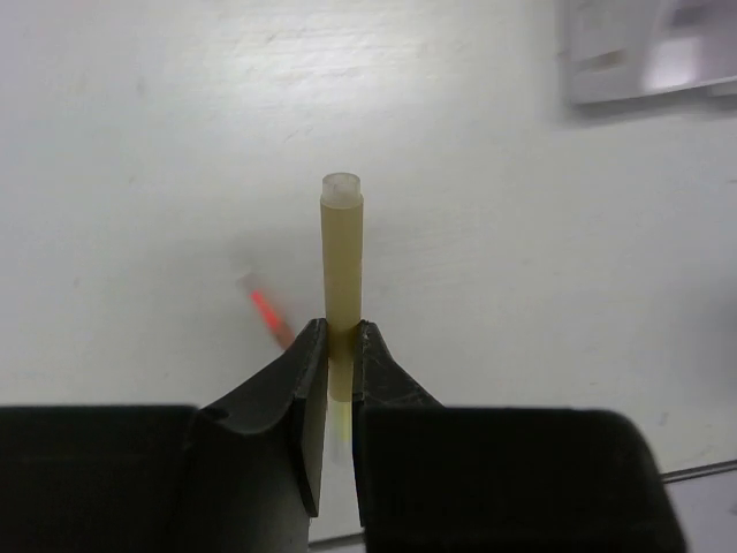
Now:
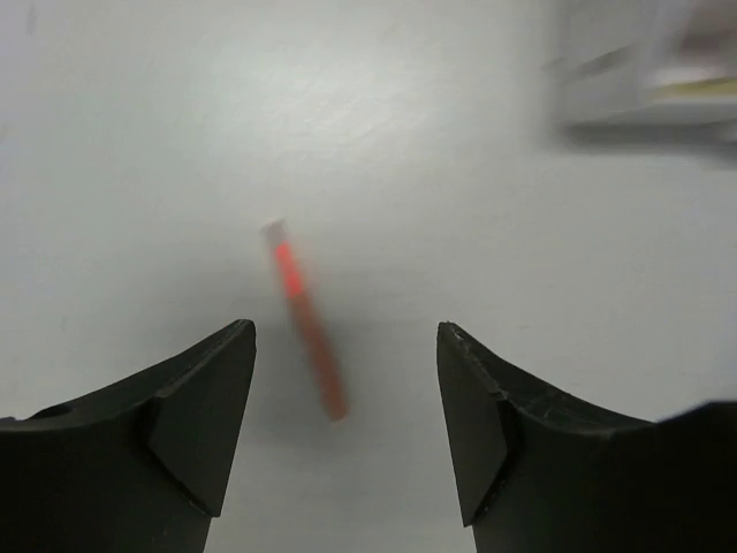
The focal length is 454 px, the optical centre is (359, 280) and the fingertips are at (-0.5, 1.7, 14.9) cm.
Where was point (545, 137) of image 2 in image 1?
[554, 114]
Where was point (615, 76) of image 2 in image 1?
[617, 72]
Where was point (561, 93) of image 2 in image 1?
[568, 80]
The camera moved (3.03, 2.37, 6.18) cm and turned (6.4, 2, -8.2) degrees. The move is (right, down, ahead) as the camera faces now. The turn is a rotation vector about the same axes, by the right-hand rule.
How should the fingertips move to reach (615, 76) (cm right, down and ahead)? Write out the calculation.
Same point in image 1: (617, 72)
Lens distortion: small
With the camera's turn undone = (617, 72) rotated by (-6.4, -2, 8.2) degrees = (609, 169)
Parallax in y = 169 - 76 = 93 px
Pixels from centre = 169 - 280 = -111 px
Depth = (focal length * move down - pixels from centre * move ahead) / parallax = (454 * 2.37 - (-111) * 6.18) / 93 = (1075.98 - (-685.98)) / 93 = 1761.96 / 93 = 18.9 cm
Right of the camera ≈ 10.8 cm
Down from the camera ≈ -8.7 cm
Offset = (right, down, depth) - fingertips = (10.8, -8.7, 18.9) - (-0.5, 1.7, 14.9) = (11.3, -10.4, 4.0) cm
Would the fingertips close on that exact spot? no
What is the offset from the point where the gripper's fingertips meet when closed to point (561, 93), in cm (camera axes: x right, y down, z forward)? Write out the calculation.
Same point in image 1: (568, 80)
Lens distortion: small
With the camera's turn undone = (568, 80) rotated by (-6.4, -2, 8.2) degrees = (563, 169)
Parallax in y = 169 - 93 = 76 px
Pixels from centre = 169 - 280 = -111 px
Depth = (focal length * move down - pixels from centre * move ahead) / parallax = (454 * 2.37 - (-111) * 6.18) / 76 = (1075.98 - (-685.98)) / 76 = 1761.96 / 76 = 23.2 cm
Right of the camera ≈ 10.5 cm
Down from the camera ≈ -9.7 cm
Offset = (right, down, depth) - fingertips = (10.5, -9.7, 23.2) - (-0.5, 1.7, 14.9) = (11.0, -11.4, 8.3) cm
Would the fingertips close on that exact spot? no
